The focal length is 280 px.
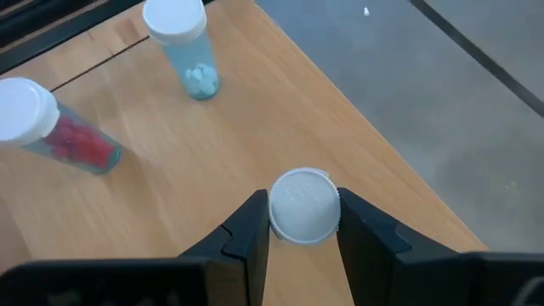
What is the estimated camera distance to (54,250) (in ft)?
0.451

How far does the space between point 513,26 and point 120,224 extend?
4.023 ft

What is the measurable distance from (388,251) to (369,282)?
1.5 centimetres

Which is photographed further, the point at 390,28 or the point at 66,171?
the point at 390,28

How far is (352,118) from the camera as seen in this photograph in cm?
16.7

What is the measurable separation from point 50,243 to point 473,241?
0.731 feet

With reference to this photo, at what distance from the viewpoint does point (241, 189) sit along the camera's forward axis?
151 millimetres

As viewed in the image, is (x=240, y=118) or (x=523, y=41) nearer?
(x=240, y=118)

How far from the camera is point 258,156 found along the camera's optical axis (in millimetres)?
157

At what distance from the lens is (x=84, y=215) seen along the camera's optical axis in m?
0.143

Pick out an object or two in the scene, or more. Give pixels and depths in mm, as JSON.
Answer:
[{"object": "white-capped bottle", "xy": [303, 206], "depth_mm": 88}, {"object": "blue medicine bottle", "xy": [184, 42], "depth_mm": 111}]

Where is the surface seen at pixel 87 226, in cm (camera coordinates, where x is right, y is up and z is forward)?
(-9.9, -3.8, 14.2)

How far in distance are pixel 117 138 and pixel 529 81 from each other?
1123 millimetres

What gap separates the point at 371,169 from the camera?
0.159 metres

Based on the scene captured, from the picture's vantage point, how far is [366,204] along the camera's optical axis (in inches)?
3.49

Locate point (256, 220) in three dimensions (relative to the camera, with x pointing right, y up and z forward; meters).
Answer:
(-0.006, -0.019, 0.078)

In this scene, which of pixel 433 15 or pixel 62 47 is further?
pixel 433 15

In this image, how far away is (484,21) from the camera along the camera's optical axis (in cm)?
89.9
